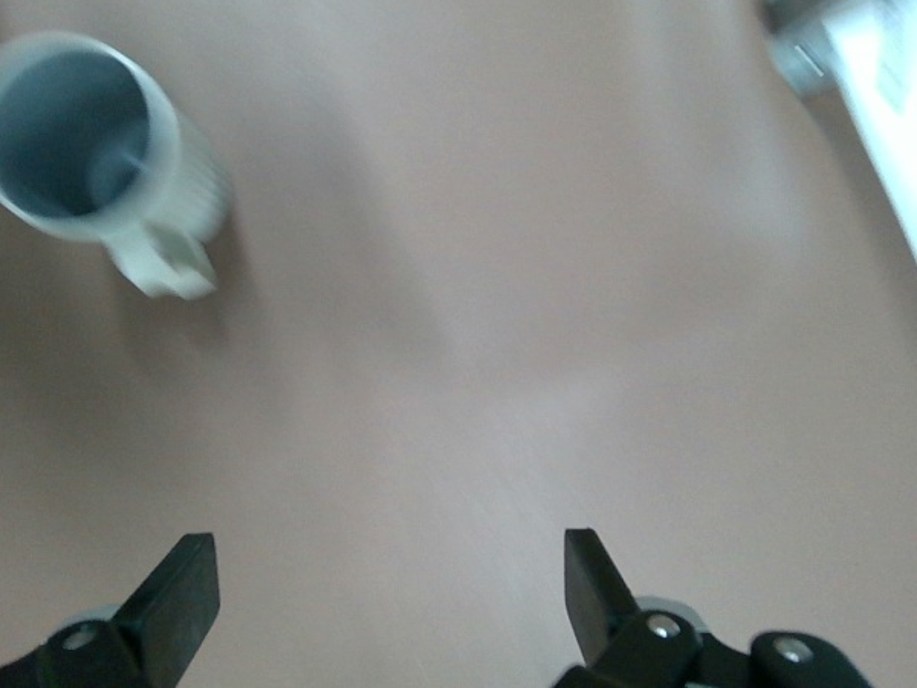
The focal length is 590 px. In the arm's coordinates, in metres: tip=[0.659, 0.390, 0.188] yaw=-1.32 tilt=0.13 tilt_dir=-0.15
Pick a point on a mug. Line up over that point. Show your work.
Mug: pixel (77, 141)
Where the gripper would land: (394, 428)
Gap right in the image ≈ -0.160 m
Gap up in the image ≈ 0.157 m
Image right, in the arm's axes = (cos(yaw), sin(yaw)) = (cos(-1.32), sin(-1.32)) = (0.248, -0.969)
Image up, in the arm's axes = (-sin(yaw), cos(yaw)) = (0.969, 0.248)
Move = gap right * image right + gap up * image up = -0.160 * (0.248, -0.969) + 0.157 * (0.969, 0.248) = (0.112, 0.194) m
Goal = tip + move = (0.659, 0.390) + (0.112, 0.194) = (0.771, 0.584) m
Length of the move = sqrt(0.112^2 + 0.194^2) = 0.224 m
Lined up to begin with (within 0.02 m)? 0.224 >= 0.02, so no
